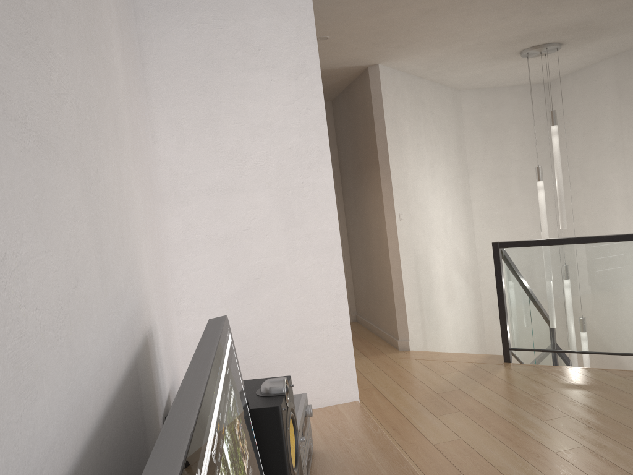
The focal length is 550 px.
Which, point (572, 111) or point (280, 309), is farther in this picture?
point (572, 111)

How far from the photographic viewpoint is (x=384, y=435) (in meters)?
1.68

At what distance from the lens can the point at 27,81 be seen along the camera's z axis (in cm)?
49

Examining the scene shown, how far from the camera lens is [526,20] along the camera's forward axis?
4.25 metres

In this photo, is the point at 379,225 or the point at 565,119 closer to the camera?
the point at 379,225

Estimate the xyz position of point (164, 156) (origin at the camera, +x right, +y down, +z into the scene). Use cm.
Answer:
(-51, -27, 184)

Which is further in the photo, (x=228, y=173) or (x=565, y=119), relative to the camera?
(x=565, y=119)

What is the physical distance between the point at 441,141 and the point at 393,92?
4.02ft

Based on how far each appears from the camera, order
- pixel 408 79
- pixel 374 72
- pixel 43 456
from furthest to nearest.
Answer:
pixel 408 79
pixel 374 72
pixel 43 456

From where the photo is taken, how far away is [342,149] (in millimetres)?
6392

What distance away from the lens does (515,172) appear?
23.3 ft

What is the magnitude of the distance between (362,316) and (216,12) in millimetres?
5009

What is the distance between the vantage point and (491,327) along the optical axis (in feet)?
23.4

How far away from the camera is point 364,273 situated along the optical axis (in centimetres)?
617

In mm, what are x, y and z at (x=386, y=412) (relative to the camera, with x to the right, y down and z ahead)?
(485, 1206, 3787)

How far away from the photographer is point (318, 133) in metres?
1.94

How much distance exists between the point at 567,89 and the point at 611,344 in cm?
386

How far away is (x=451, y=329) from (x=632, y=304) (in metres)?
2.34

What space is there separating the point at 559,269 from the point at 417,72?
251cm

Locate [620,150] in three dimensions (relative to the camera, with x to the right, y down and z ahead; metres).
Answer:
(3.36, -0.96, 6.06)

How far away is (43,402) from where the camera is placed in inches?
16.7

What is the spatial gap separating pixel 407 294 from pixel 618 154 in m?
3.02

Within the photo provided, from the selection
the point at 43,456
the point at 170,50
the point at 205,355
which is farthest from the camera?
the point at 170,50
